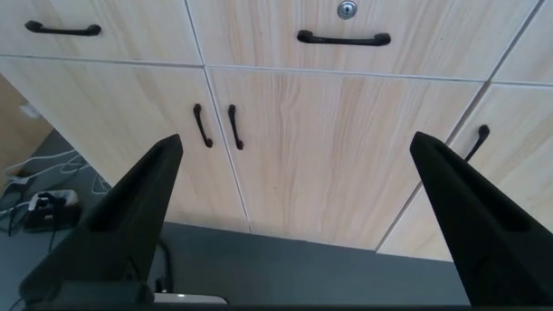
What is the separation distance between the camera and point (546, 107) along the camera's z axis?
488mm

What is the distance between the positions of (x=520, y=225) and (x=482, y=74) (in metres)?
0.470

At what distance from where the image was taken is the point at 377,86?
49.3cm

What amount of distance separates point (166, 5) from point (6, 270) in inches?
52.84

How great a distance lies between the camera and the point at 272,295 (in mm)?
1069

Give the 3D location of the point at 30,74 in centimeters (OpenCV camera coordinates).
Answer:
(-48.3, -15.9, 58.8)

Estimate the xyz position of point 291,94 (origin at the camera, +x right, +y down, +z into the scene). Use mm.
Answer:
(28, -108, 530)

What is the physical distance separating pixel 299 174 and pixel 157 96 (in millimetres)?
364

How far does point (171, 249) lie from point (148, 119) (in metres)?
0.721

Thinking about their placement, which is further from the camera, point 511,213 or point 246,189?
point 246,189

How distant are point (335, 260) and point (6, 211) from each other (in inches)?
56.77

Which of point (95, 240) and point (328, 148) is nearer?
point (95, 240)

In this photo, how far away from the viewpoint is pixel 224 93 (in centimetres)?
55.0

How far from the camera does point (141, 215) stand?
8.6 centimetres

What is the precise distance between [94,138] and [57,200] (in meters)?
0.781

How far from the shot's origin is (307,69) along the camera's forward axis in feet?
1.582

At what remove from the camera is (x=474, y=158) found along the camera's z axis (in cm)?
61.2

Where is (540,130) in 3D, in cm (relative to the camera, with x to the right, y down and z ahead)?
(47.2, -4.4, 53.2)

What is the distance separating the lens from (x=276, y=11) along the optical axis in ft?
1.348

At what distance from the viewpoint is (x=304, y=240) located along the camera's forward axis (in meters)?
1.165

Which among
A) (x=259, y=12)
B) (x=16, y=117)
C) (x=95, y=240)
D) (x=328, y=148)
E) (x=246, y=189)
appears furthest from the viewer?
(x=16, y=117)

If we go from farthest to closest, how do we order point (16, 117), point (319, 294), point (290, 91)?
point (16, 117), point (319, 294), point (290, 91)

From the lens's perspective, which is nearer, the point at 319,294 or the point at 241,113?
the point at 241,113
